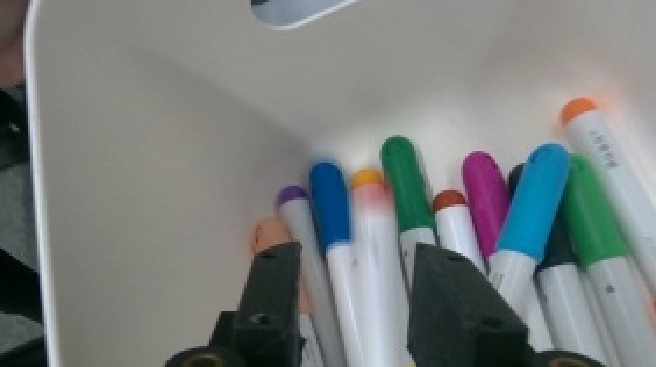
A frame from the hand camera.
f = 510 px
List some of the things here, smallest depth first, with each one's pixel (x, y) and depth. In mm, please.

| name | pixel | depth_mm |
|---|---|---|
| blue marker | [522, 240] | 180 |
| purple marker | [487, 193] | 201 |
| green marker | [401, 168] | 214 |

